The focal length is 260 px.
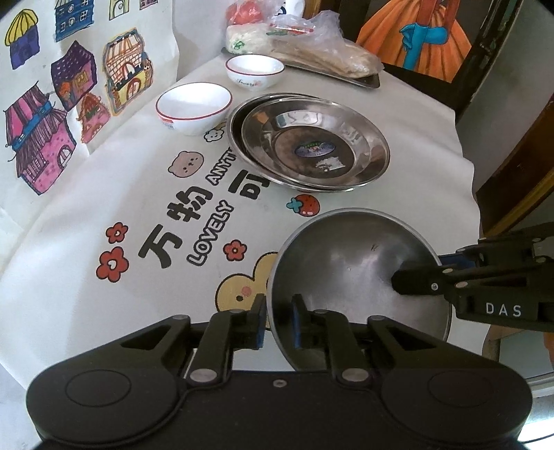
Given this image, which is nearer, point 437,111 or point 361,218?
point 361,218

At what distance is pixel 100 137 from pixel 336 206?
0.29 meters

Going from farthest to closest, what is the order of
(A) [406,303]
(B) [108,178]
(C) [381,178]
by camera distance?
(C) [381,178] > (B) [108,178] > (A) [406,303]

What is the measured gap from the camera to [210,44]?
1.190 feet

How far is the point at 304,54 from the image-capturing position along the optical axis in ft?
1.22

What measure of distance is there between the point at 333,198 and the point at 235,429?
23.2 centimetres

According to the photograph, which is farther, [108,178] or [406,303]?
[108,178]

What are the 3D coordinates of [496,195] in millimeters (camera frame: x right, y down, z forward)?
(891, -179, 771)

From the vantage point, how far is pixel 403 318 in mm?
164

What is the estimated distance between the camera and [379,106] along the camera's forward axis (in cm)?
37.3

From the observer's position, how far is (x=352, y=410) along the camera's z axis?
1.85 inches

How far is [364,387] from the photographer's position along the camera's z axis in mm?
54

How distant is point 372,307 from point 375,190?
0.14 meters

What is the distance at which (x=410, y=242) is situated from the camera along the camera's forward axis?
0.551 ft

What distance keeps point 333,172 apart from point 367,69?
0.947 feet

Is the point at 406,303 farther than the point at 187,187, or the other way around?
the point at 187,187

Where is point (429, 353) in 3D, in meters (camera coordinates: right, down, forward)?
(0.046, 0.035, 0.063)

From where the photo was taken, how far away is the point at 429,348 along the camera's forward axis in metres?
0.07

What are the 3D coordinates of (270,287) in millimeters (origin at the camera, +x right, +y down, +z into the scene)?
(-5, 27, 144)

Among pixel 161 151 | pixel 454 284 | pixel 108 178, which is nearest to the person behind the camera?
pixel 454 284

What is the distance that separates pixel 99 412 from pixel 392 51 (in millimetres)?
1097

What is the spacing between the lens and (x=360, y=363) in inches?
2.50

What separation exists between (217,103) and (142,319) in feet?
0.81
